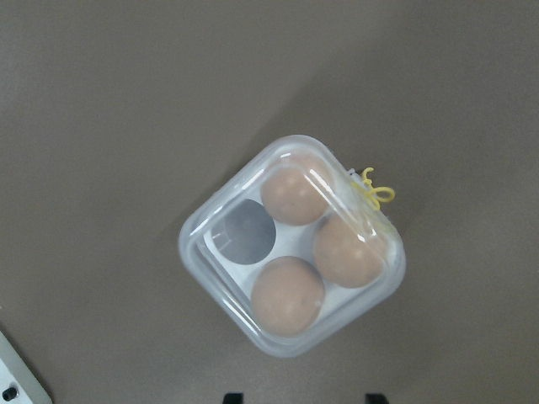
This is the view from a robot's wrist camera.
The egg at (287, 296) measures 4.0 centimeters across.
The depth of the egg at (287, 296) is 21.7 centimeters.
